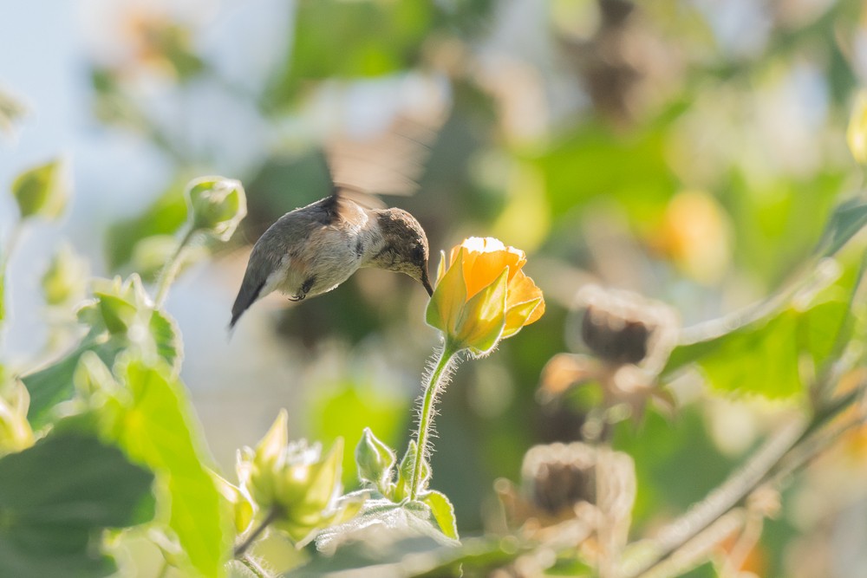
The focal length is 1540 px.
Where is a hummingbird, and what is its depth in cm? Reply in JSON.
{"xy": [345, 225], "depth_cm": 35.8}
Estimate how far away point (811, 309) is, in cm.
40.5
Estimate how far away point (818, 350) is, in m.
0.41
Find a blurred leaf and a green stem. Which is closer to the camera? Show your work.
Blurred leaf: pixel (765, 351), depth: about 42.5 cm
Green stem: pixel (428, 412), depth: about 31.4 cm
Compare the depths: 31.4 < 42.5
Closer to the camera: green stem
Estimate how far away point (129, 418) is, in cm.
27.8
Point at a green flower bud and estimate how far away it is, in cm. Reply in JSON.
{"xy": [295, 483], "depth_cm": 30.4}
